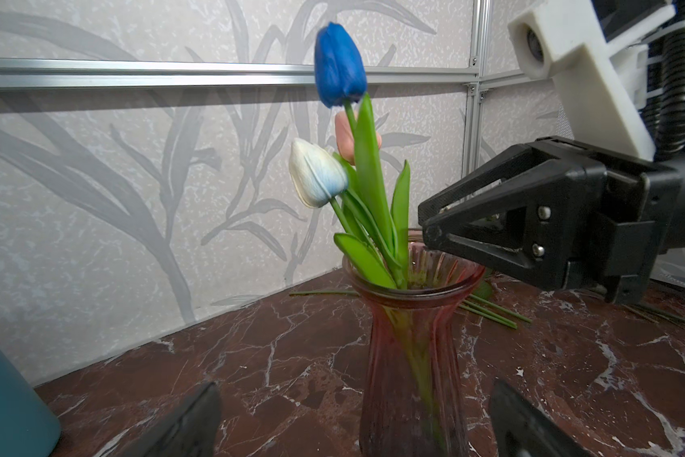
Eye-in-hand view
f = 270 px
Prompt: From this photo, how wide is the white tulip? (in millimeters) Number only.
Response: 41

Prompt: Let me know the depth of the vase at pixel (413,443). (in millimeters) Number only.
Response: 214

